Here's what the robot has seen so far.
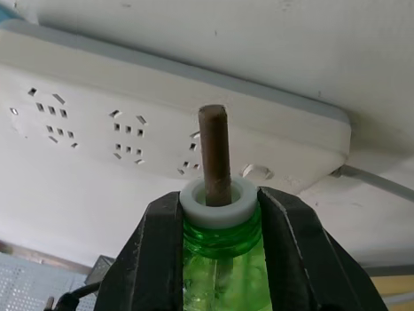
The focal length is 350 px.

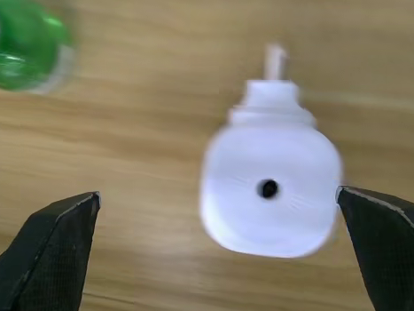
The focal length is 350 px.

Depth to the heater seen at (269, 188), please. 127 millimeters, roughly.
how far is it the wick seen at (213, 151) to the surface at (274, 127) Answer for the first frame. Best guess: 94 millimeters.
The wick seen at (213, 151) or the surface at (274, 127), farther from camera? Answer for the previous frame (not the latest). the surface at (274, 127)
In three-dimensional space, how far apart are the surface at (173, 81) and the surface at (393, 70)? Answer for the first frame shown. Just about 99 millimeters.
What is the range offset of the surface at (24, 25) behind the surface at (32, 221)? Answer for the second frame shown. About 71 millimeters further away.
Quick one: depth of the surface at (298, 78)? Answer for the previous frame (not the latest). Approximately 175 millimeters.
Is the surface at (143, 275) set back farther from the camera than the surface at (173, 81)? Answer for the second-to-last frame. no
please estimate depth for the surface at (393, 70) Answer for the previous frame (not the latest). It's about 158 millimeters away.
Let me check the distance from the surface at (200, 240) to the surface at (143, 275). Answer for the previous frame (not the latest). Estimated: 29 millimeters.
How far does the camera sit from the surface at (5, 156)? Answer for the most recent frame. I'd say 175 millimeters.
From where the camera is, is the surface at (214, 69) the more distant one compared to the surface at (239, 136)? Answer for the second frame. yes
